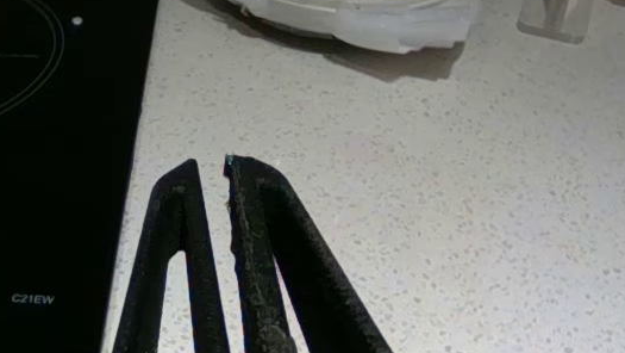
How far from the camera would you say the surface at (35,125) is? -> 45.1 centimetres
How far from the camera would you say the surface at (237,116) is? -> 48.6 centimetres
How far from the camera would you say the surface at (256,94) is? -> 50.3 centimetres
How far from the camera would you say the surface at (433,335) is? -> 38.4 centimetres
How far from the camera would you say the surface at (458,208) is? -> 44.9 centimetres
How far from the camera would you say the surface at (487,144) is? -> 49.2 centimetres
